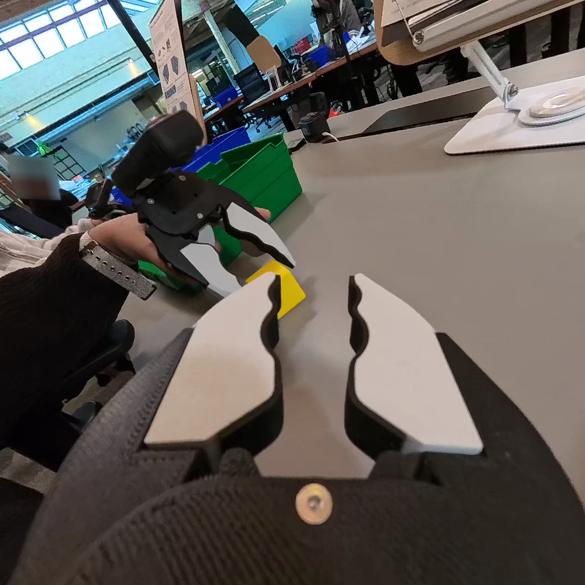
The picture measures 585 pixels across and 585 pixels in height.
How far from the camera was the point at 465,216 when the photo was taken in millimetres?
292

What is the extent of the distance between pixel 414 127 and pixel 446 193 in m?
0.280

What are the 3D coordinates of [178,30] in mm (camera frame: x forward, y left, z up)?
(1025, 361, 849)

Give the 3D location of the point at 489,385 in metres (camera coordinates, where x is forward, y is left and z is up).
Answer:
(0.073, -0.051, -0.024)

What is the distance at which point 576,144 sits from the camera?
284mm

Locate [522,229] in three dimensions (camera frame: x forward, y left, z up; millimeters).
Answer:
(244, -197, 53)

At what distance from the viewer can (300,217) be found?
485mm

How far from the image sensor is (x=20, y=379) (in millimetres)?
328

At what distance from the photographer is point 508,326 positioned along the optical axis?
19.3 centimetres

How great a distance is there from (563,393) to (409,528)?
0.167 meters

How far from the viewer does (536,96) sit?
37.9cm

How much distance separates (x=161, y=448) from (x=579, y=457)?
0.181 m

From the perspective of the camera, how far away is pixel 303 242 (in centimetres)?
42.0

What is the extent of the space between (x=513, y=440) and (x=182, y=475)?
0.223 feet

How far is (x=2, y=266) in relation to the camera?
0.898m

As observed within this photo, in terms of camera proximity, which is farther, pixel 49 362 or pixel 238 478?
pixel 49 362

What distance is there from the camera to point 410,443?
0.062 meters

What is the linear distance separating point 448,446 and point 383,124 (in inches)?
27.18

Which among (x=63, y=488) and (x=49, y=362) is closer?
(x=63, y=488)

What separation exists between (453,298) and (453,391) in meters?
0.183
